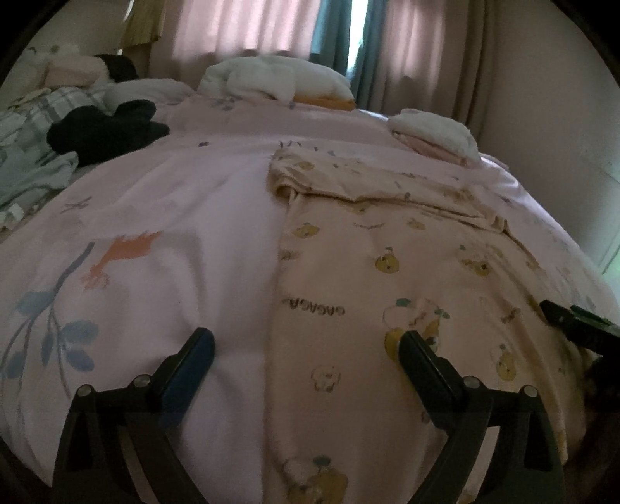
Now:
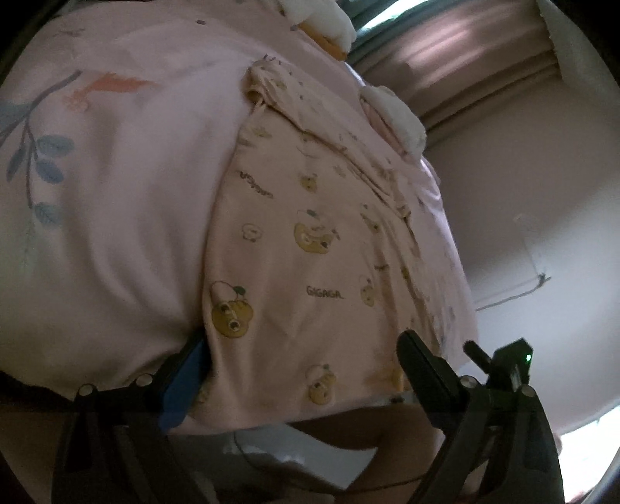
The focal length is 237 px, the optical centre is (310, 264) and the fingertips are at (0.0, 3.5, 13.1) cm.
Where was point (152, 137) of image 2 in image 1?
[180, 291]
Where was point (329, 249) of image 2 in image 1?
[438, 342]
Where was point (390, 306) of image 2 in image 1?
[535, 361]
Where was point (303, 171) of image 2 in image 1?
[373, 251]
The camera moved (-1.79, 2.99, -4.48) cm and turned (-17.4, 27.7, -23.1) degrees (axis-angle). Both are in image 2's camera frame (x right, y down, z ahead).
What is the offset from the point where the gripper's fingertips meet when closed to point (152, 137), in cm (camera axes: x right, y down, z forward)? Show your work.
In image 1: (180, 291)
Lens distortion: too large to triangulate
Depth: about 11.4 cm
Right of the camera: about -10.5 cm
Down from the camera: about -8.4 cm
Offset = (right, down, depth) - fingertips = (-10.5, -8.4, 11.4) - (0.0, 3.5, 13.1) = (-10.5, -11.9, -1.7) cm
If I closed now, would that point be between the fingertips? no
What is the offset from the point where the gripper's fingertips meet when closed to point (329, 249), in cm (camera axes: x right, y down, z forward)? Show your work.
In image 1: (438, 342)
Lens distortion: too large to triangulate
Depth: about 19.5 cm
Right of the camera = (x - centre x) * depth / focal length = (329 - 310) * 19.5 / 237 = 1.6 cm
Down from the camera = (y - centre y) * depth / focal length = (249 - 264) * 19.5 / 237 = -1.2 cm
Offset = (right, down, depth) - fingertips = (1.6, -1.2, 19.5) - (0.0, 3.5, 13.1) = (1.6, -4.7, 6.4) cm
If I closed now, would that point be between the fingertips? no
